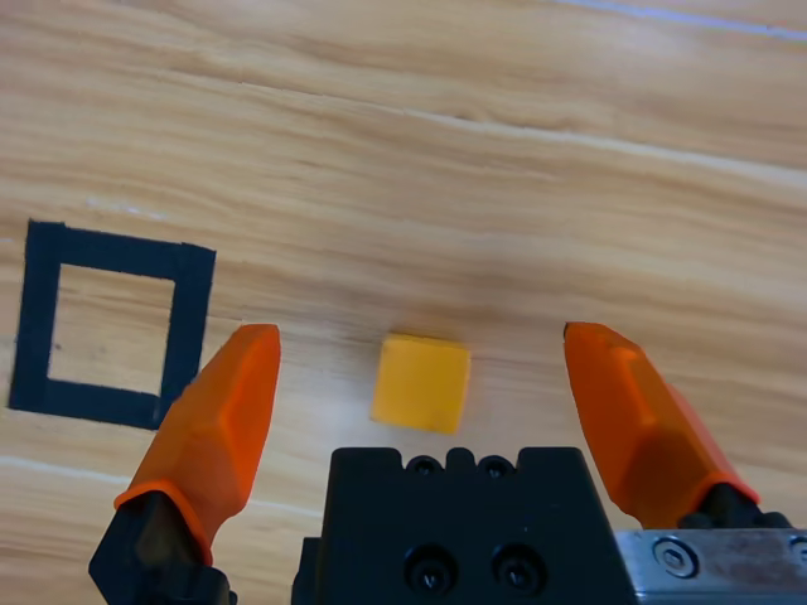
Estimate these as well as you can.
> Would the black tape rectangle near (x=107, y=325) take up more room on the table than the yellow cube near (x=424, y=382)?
yes
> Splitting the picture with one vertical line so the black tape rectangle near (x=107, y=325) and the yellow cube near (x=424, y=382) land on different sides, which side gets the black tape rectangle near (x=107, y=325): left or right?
left
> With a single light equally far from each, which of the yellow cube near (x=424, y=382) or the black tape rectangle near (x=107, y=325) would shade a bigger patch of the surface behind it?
the black tape rectangle
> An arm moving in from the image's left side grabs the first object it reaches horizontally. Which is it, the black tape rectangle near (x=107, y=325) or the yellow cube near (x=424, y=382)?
the black tape rectangle
